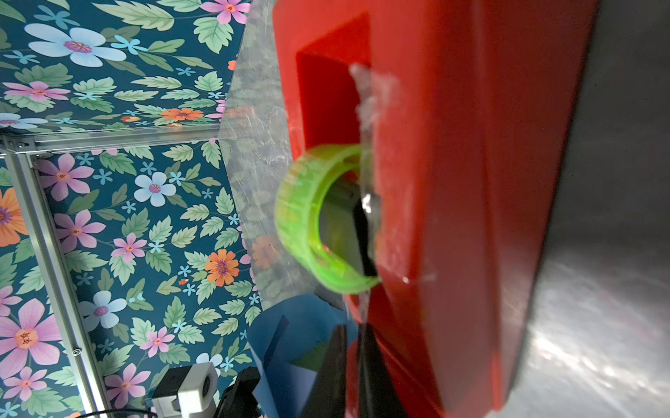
Depth of the point at <97, 364> from the viewer?
Answer: around 57.0 cm
camera to the point at <538, 381> longer than camera to the point at <128, 291>?
Answer: no
Give the depth of the point at <483, 387> relative to the camera.
Answer: around 8.4 cm
